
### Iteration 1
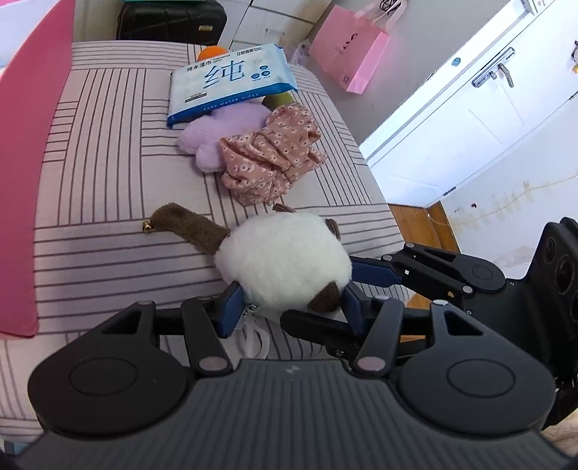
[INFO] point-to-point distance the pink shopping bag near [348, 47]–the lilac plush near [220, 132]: 33.0 inches
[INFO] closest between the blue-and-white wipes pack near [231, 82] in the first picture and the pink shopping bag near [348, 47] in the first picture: the blue-and-white wipes pack

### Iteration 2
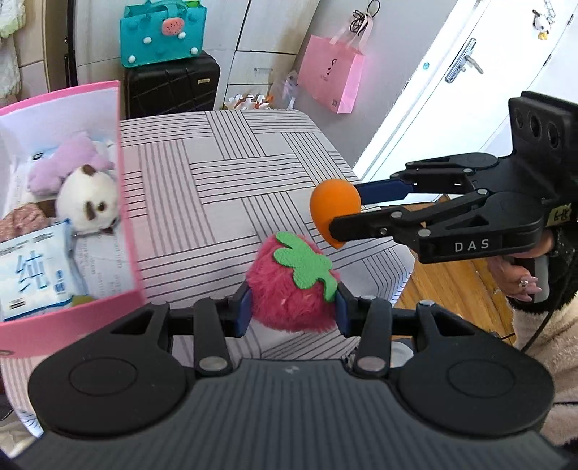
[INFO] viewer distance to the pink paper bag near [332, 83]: 37.4 inches
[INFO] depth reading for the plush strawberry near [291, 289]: 5.3 inches

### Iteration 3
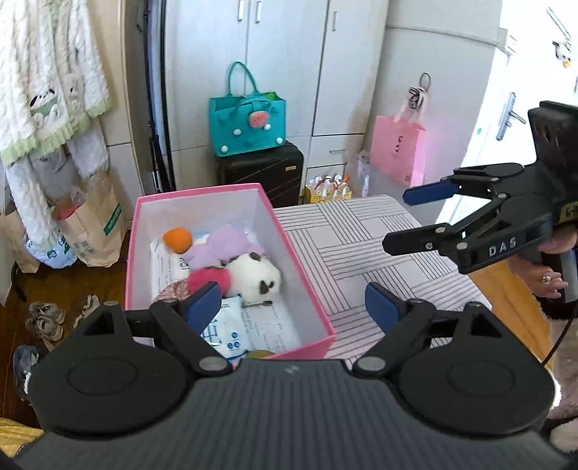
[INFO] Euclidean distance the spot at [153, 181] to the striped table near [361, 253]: 49.2 inches
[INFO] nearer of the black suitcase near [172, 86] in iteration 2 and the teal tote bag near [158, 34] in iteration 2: the teal tote bag
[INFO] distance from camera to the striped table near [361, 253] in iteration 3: 19.5 inches
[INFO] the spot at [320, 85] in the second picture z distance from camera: 39.7 inches
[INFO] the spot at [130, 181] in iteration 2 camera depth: 12.2 inches
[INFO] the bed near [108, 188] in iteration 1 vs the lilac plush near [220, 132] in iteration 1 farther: the lilac plush
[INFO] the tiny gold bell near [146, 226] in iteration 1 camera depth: 6.8 inches
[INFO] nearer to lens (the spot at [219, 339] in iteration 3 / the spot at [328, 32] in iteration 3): the spot at [219, 339] in iteration 3
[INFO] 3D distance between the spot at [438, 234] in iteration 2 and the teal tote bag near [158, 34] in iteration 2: 36.8 inches
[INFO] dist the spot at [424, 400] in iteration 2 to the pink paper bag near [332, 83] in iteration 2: 42.7 inches
